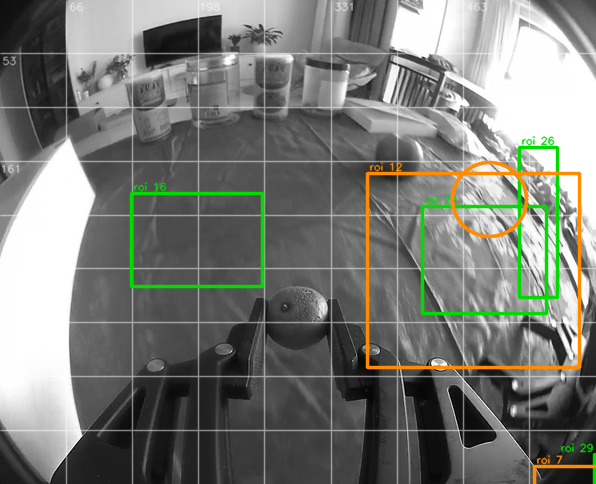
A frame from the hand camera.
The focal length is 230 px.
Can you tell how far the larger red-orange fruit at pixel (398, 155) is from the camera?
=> ~9.9 inches
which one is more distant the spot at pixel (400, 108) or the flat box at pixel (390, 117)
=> the spot at pixel (400, 108)
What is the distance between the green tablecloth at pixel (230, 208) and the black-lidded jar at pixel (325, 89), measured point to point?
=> ~11.7 inches
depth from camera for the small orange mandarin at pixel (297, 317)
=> ~3.9 inches
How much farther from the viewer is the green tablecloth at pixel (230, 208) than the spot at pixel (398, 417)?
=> ~7.0 inches
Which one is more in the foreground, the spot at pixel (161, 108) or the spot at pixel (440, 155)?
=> the spot at pixel (161, 108)
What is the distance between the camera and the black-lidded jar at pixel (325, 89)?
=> ~13.4 inches
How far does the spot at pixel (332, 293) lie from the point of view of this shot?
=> ~6.9 inches
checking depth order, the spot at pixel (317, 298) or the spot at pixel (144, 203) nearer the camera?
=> the spot at pixel (317, 298)
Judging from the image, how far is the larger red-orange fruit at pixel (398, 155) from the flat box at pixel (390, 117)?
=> ~8.0 inches
